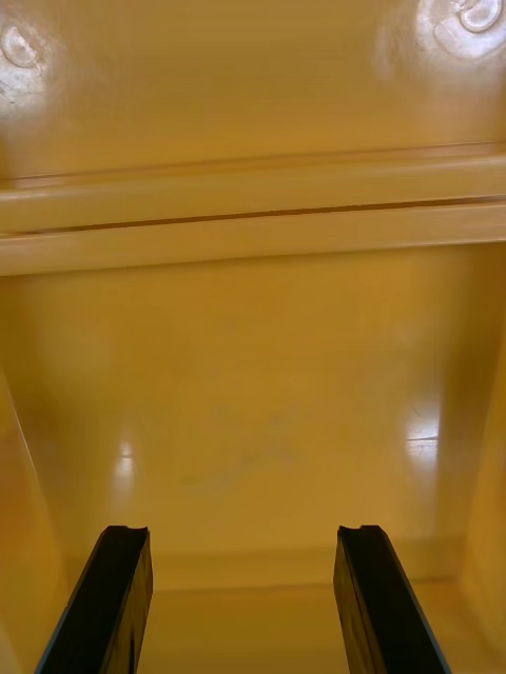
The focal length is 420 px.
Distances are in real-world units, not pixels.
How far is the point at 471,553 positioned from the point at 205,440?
21.9cm

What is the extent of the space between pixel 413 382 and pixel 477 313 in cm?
5.5

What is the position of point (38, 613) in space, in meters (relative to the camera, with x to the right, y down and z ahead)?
(-0.139, 0.187, 0.277)

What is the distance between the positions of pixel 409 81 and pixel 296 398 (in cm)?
17.8

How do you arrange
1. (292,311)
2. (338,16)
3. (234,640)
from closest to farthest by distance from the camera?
(338,16) → (292,311) → (234,640)

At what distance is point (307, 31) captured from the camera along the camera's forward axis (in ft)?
0.614

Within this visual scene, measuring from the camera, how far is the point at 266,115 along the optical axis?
200 millimetres

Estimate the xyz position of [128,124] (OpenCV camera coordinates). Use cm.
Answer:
(-5.6, -10.3, 20.0)

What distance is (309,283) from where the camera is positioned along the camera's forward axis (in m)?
0.232

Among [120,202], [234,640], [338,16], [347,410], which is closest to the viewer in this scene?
[120,202]

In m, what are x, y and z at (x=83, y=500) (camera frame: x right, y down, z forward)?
(-0.112, 0.115, 0.288)

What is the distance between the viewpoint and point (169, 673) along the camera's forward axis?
273mm

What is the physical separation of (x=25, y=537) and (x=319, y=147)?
29.5 centimetres

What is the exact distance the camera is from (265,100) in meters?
0.197

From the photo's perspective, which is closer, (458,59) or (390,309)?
(458,59)

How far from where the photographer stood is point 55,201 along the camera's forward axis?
15.4cm

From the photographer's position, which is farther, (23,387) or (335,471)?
(335,471)

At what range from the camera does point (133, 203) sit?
0.505 ft

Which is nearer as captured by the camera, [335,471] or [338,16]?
[338,16]

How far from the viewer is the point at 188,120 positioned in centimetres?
20.0

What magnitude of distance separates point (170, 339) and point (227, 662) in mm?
223

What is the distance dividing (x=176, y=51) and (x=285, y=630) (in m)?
0.363

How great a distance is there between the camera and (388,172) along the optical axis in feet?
0.495
